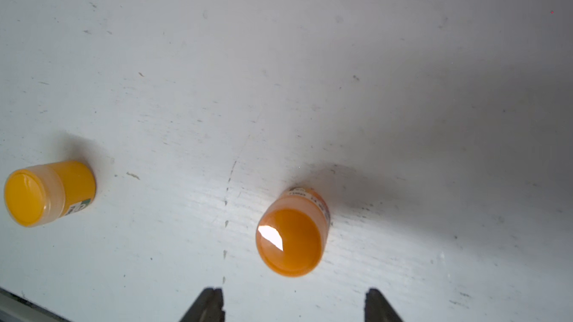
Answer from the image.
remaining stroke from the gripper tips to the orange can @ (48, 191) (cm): 7.4
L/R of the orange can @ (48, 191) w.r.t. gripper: left
